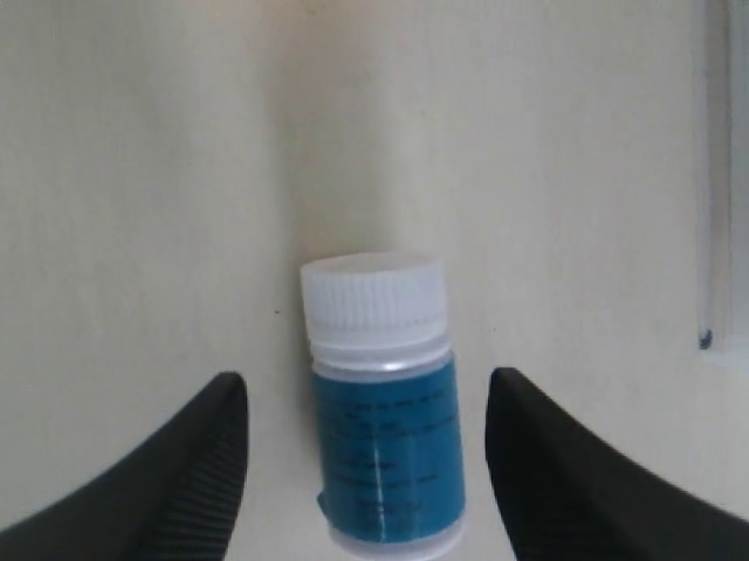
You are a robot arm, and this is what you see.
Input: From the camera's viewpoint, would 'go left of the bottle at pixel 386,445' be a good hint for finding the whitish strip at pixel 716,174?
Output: No.
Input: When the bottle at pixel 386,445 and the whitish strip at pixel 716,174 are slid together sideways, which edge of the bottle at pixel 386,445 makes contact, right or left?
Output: Right.
